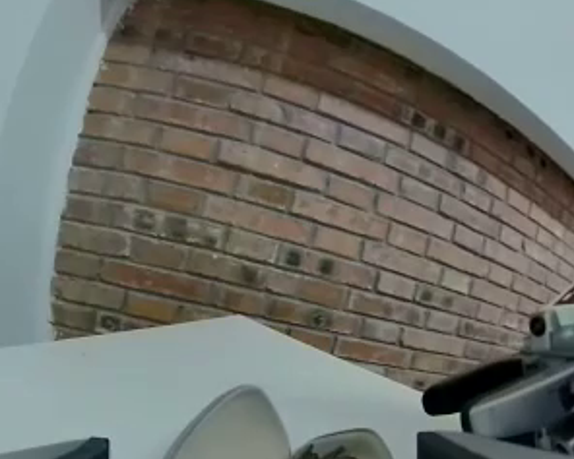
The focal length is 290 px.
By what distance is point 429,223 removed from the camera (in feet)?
2.342

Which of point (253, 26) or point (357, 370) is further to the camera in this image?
point (253, 26)

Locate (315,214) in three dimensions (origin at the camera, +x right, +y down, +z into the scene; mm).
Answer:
(61, -35, 647)

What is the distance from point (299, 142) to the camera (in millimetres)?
645

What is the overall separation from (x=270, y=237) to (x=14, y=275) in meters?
0.509

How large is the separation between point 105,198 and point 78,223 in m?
0.080

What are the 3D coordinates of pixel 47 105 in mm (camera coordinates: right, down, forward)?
(-420, -247, 437)

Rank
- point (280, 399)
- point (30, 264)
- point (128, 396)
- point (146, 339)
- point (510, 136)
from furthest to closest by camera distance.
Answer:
point (510, 136)
point (30, 264)
point (146, 339)
point (280, 399)
point (128, 396)

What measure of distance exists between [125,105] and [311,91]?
1.302ft

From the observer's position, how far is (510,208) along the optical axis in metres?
0.783

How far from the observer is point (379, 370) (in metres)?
0.681

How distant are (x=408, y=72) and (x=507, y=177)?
1.369ft

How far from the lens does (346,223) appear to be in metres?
0.663

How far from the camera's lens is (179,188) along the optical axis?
0.587 meters

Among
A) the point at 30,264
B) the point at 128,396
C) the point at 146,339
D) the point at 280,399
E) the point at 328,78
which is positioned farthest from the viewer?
the point at 328,78

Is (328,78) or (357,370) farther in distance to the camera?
(328,78)

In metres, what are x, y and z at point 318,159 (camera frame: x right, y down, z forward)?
(0.070, -0.154, 0.653)

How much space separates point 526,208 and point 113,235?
1135mm

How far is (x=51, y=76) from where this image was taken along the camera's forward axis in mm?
426

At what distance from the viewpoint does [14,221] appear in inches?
15.83

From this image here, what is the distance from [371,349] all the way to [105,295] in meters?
0.637

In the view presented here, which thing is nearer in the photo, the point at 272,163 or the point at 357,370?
the point at 357,370

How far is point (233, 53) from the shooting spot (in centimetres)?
61.9
